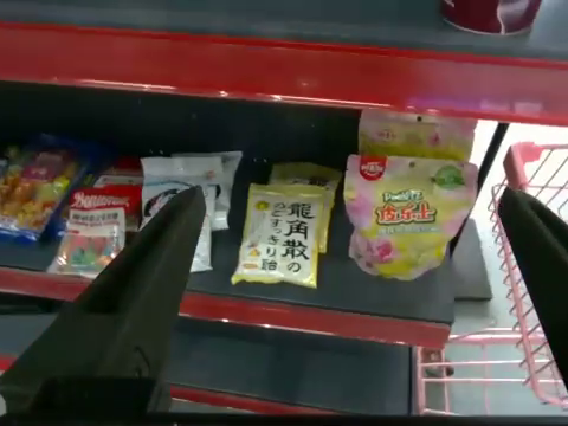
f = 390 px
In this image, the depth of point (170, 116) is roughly 0.728 metres.
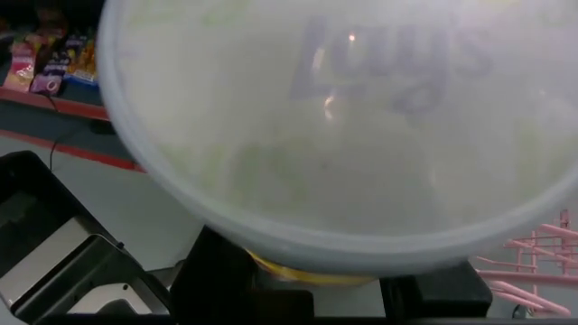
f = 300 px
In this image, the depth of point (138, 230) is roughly 1.141 metres.
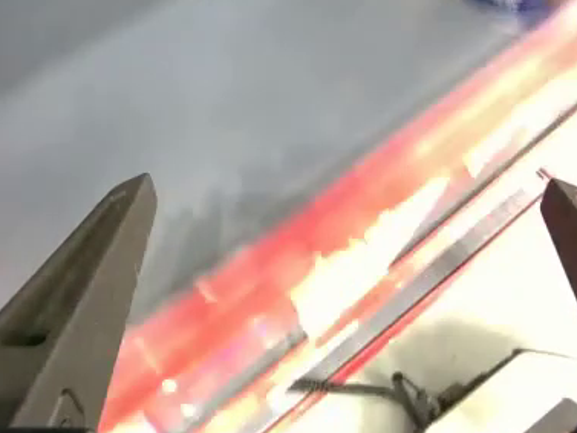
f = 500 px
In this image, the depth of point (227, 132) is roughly 0.243 metres.
